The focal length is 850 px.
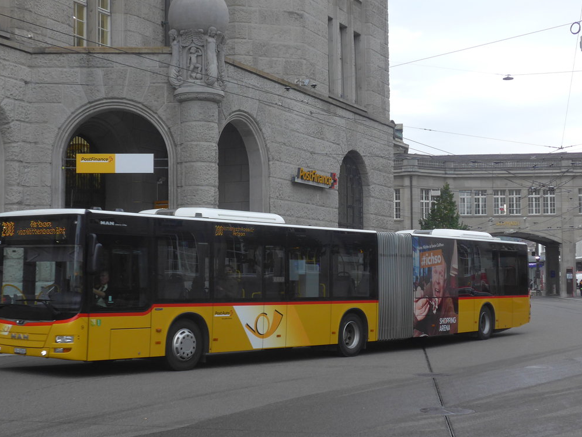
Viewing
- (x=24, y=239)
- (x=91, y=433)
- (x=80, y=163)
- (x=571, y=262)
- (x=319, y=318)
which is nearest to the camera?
(x=91, y=433)

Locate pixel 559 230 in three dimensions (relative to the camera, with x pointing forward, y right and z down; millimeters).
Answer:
(75939, 23847, 1068)

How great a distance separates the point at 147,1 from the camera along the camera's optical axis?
1040 inches

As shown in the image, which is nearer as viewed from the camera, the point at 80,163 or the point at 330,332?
the point at 330,332

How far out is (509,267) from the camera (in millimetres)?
23241

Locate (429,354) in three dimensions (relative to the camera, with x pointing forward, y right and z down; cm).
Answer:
(1775, 289, 285)

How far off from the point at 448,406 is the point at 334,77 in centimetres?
2249

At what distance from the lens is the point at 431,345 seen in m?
20.7

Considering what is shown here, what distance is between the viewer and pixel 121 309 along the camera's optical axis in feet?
42.2

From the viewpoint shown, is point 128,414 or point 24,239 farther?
point 24,239

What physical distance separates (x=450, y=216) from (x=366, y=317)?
2069 inches

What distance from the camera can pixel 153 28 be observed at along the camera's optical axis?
2658cm

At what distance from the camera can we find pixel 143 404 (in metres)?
9.71

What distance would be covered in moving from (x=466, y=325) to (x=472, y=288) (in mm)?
1001

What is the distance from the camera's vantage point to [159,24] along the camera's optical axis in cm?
2691

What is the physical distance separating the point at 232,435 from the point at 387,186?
26.9 meters

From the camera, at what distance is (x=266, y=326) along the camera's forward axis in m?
15.3

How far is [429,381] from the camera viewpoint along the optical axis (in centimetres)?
1262

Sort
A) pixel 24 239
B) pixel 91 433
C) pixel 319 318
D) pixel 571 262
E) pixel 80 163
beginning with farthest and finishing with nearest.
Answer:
pixel 571 262 > pixel 80 163 > pixel 319 318 > pixel 24 239 > pixel 91 433

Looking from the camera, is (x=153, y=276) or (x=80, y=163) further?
(x=80, y=163)

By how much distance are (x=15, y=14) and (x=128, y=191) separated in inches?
259

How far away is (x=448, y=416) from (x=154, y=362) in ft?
23.9

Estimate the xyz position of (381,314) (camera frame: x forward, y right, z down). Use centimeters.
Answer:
(1840, 196, 207)
